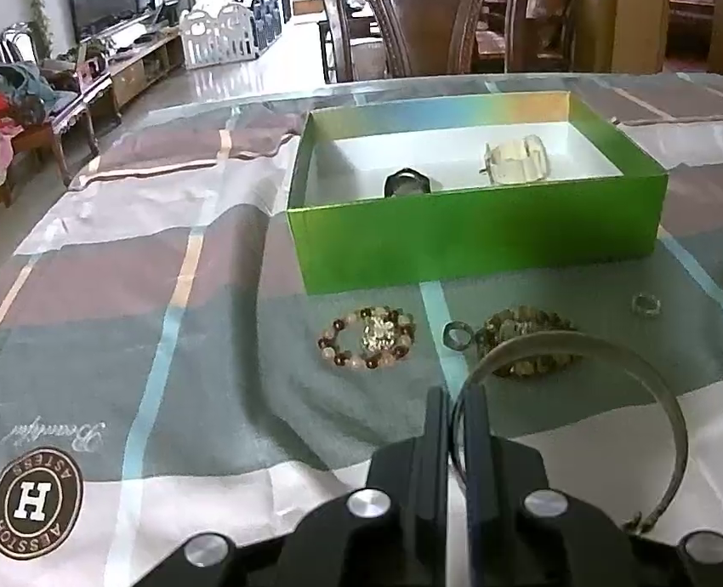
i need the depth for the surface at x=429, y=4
99.5 centimeters
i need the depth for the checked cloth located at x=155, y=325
38.0 centimeters
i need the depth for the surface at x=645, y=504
21.9 centimeters
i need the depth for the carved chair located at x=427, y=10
100.3 centimeters
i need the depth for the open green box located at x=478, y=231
35.2 centimeters
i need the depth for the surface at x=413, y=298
37.0 centimeters
